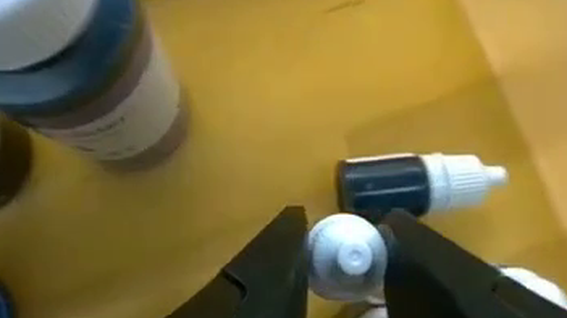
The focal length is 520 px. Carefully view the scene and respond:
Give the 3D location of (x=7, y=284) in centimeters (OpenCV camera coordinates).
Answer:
(-7.8, 3.6, 15.2)

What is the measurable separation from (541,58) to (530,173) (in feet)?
0.129

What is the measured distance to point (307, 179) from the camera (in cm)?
16.1

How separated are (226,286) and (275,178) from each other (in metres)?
0.089

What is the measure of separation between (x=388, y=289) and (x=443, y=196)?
6.1cm

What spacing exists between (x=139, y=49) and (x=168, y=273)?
80mm

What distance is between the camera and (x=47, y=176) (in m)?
0.158

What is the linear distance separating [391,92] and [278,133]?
0.127 ft

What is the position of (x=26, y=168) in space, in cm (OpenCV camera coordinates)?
(-7.5, 0.3, 15.5)

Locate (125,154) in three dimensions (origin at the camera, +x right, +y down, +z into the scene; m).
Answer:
(-0.040, -0.001, 0.134)

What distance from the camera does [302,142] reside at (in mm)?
162

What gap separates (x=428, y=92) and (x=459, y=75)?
1.2 centimetres

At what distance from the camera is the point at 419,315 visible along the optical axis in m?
0.074

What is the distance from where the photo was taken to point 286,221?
97mm

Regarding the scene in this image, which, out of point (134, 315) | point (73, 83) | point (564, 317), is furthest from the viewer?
point (134, 315)

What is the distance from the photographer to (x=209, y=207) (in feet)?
0.519

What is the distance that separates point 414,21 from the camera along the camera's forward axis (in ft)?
0.559

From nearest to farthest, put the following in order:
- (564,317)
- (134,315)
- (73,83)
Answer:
(564,317)
(73,83)
(134,315)

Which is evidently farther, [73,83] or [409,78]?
[409,78]

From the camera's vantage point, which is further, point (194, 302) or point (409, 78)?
point (409, 78)

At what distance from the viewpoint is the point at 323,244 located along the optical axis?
0.317 ft

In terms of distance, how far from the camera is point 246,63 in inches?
6.53

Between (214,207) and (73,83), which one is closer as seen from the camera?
(73,83)
